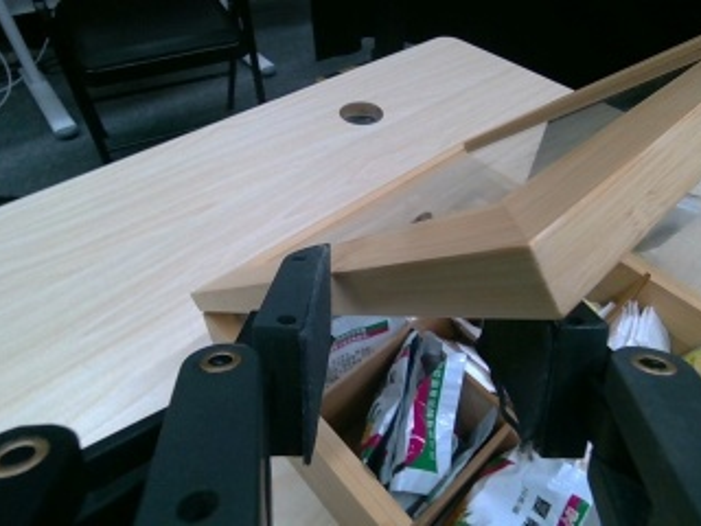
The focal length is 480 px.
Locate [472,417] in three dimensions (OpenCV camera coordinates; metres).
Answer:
(0.063, 0.080, 0.243)

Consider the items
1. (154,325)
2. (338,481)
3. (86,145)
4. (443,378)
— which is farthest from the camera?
(86,145)

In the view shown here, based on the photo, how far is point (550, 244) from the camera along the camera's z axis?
0.219 feet

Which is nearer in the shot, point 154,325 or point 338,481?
point 338,481

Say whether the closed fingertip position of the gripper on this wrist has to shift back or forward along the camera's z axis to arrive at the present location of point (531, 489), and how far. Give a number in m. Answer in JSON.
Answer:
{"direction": "forward", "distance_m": 0.086}

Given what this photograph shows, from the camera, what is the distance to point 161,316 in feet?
1.141

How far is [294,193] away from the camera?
1.451ft

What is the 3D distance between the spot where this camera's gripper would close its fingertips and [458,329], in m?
0.165

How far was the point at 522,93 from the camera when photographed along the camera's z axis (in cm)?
57.9

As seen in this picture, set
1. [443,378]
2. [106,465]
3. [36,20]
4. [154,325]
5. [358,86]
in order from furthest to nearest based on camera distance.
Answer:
[36,20] → [358,86] → [154,325] → [443,378] → [106,465]

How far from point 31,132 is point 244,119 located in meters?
1.425

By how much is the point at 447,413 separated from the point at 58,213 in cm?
37.2

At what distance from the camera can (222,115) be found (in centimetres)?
166.8

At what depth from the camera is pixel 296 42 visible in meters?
2.050

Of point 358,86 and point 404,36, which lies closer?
point 358,86

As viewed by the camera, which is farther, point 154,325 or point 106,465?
point 154,325

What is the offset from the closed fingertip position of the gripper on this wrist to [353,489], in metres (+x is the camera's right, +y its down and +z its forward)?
(-0.013, 0.087, 0.085)

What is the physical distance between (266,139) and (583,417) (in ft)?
1.539

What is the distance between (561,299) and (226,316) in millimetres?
222

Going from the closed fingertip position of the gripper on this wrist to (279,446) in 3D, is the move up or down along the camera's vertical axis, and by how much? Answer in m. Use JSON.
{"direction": "down", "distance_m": 0.022}

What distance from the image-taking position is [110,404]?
0.303m

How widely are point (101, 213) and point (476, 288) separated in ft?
1.371

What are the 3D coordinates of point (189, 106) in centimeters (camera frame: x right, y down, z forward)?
(-56.6, -55.3, 169.9)

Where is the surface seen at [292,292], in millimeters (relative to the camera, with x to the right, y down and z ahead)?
(-10, 5, 84)

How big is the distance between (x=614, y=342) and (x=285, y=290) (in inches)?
9.34

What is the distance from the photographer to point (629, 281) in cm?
29.2

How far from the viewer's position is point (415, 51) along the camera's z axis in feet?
2.131
